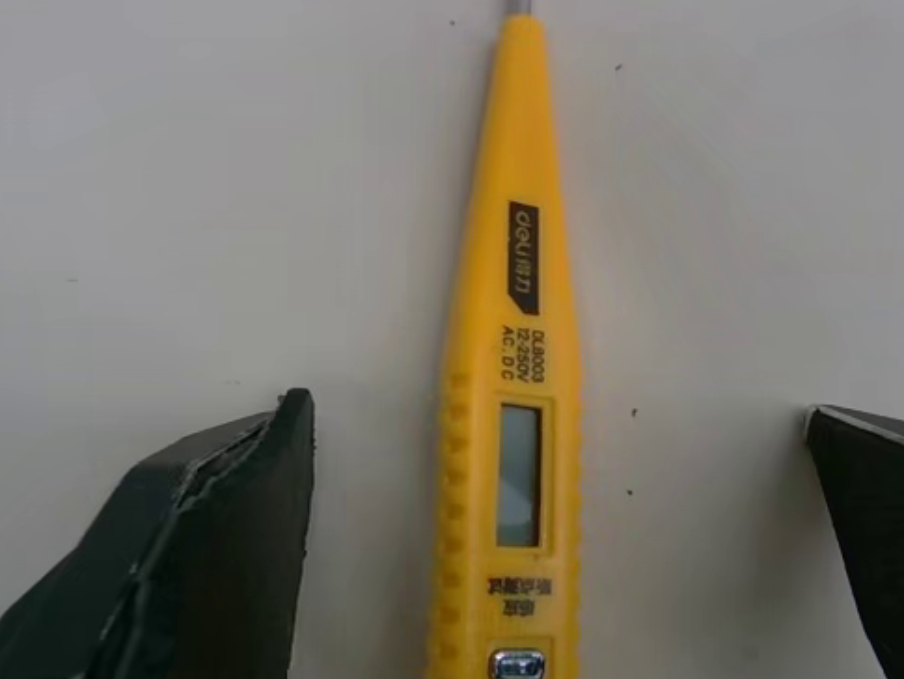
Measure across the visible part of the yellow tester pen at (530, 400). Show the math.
Real size ≈ 1.7 cm
Opposite edges: (443, 400), (579, 401)
Size in the image = √((579 - 443)² + (401 - 400)²) = 136 px
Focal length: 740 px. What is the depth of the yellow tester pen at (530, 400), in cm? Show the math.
Depth = focal length · real size / size in the image = 740 · 1.7 / 136 = 9.2 cm
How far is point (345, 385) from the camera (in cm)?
10.1
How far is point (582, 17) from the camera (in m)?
0.112
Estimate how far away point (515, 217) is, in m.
0.096
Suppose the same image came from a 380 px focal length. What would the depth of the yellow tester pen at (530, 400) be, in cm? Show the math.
Depth = focal length · real size / size in the image = 380 · 1.7 / 136 = 4.8 cm
